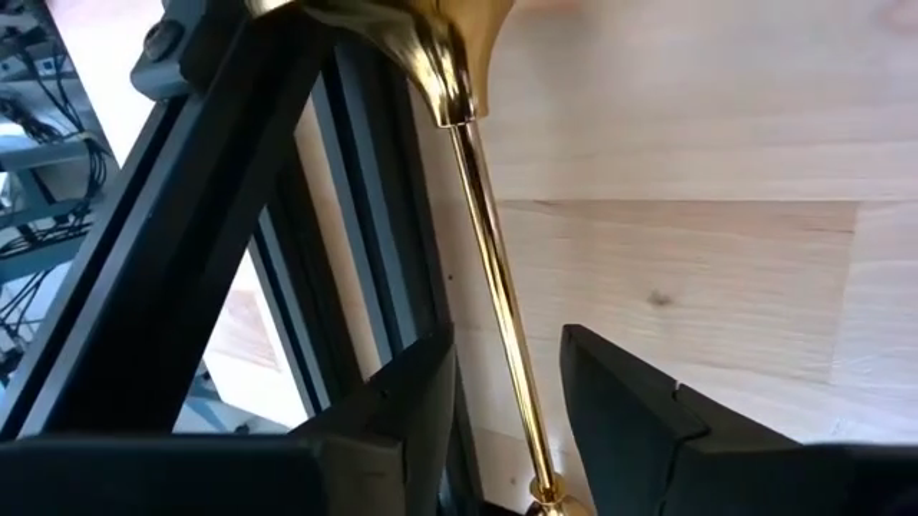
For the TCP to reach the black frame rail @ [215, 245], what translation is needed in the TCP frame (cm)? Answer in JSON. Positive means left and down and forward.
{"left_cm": 5.8, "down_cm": -2.8, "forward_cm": -1.2}
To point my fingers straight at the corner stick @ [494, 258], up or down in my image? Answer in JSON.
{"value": "up"}
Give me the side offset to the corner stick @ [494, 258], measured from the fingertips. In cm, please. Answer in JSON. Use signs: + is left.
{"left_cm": 0.3}
